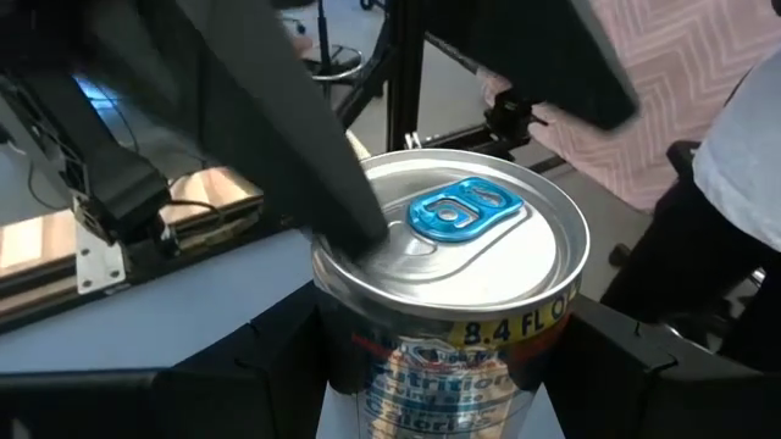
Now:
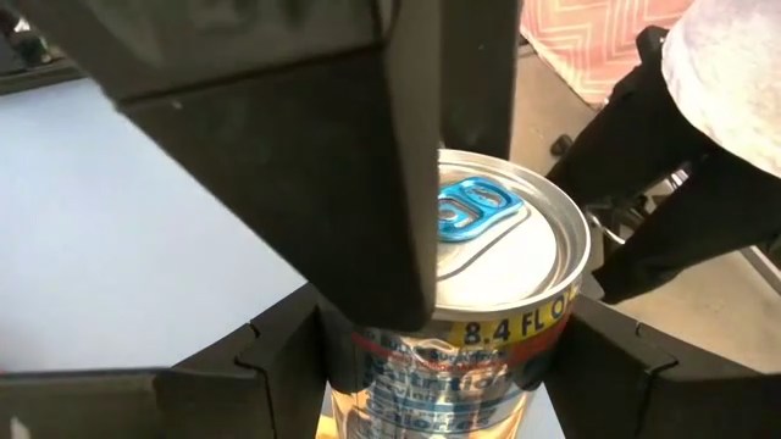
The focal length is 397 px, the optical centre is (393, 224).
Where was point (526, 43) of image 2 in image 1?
[564, 162]
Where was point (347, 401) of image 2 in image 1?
moved
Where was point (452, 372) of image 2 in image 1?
moved
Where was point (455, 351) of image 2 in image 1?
moved
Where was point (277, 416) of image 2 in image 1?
on the gripper
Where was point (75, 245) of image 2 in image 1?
hidden
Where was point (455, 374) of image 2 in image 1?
moved
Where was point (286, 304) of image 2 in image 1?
on the gripper
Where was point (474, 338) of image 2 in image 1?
moved
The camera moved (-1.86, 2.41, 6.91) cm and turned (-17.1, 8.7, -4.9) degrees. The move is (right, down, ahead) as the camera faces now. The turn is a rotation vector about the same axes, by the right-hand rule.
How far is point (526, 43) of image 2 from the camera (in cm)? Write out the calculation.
In image 1: (564, 162)
Lens distortion: small
With the camera's turn undone = (564, 162) rotated by (17.1, -8.7, 4.9) degrees = (518, 51)
Shift in x = 518 - 526 = -8 px, too small to triangulate
Depth by eye ~ 215.1 cm
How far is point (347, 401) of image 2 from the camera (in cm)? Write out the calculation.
In image 1: it moved, so can't triangulate
Depth by eye ~ 9.0 cm
